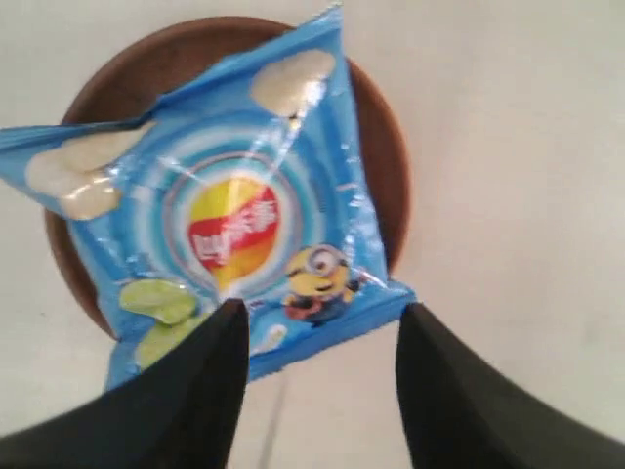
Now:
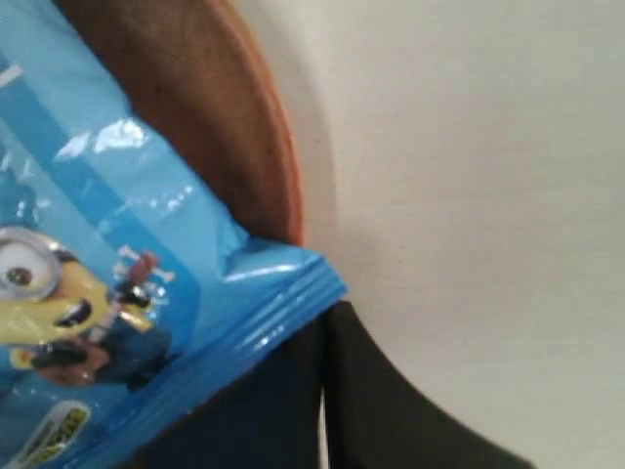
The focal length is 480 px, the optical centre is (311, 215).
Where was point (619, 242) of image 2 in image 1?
[489, 280]
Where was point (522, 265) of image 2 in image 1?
[450, 283]
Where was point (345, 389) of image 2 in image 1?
on the gripper
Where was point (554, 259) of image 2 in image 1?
[463, 283]
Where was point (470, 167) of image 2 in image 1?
[439, 233]
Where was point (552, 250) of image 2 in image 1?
[463, 278]
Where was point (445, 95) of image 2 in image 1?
[437, 199]
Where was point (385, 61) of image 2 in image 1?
[417, 177]
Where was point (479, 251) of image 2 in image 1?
[433, 273]
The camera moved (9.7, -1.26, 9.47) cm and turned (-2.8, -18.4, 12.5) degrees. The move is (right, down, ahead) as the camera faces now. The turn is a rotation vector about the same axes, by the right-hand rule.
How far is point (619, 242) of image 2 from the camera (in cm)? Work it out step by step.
Same point in image 1: (489, 280)
Lens distortion: small
Corrected for the turn = (489, 280) rotated by (2.8, 18.4, -12.5) degrees = (704, 200)
Shift in x = 704 − 619 = 85 px
Pixels from centre = 704 − 311 = 393 px
Depth = (focal length × move right − pixels from centre × move ahead) / shift = (480 × 9.7 − 393 × 9.47) / 85 = (4656 − 3721.71) / 85 = 934.29 / 85 = 11.0 cm
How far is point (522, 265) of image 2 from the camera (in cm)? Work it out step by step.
Same point in image 1: (450, 283)
Lens distortion: small
Corrected for the turn = (450, 283) rotated by (2.8, 18.4, -12.5) degrees = (651, 213)
Shift in x = 651 − 522 = 129 px
Pixels from centre = 651 − 311 = 340 px
Depth = (focal length × move right − pixels from centre × move ahead) / shift = (480 × 9.7 − 340 × 9.47) / 129 = (4656 − 3219.8) / 129 = 1436.2 / 129 = 11.1 cm
